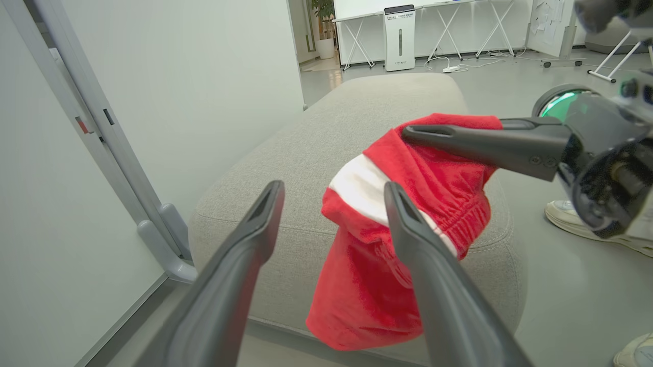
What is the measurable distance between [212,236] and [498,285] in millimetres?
411

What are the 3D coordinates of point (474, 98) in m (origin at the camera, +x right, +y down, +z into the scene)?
(1.032, -0.548, 1.728)

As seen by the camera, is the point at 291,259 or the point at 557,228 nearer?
the point at 291,259

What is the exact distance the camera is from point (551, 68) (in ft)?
6.782

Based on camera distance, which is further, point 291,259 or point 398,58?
point 398,58

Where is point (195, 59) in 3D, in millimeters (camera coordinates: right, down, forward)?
(-378, -340, 710)

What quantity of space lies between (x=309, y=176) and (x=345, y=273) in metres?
0.277

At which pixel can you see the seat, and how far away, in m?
(305, 153), 0.497 m

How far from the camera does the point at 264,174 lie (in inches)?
18.10

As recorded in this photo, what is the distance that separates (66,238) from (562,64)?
3.259 metres

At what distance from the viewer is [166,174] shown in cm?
64.8

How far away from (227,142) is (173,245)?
364 millimetres

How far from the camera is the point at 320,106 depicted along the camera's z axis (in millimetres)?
778

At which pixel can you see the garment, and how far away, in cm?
(408, 168), 14.3 cm

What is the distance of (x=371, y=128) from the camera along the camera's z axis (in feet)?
1.807

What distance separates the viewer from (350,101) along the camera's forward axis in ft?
2.511

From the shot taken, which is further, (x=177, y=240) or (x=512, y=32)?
(x=512, y=32)

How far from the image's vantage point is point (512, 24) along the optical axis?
101.55 inches

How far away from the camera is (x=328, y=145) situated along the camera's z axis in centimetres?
50.7
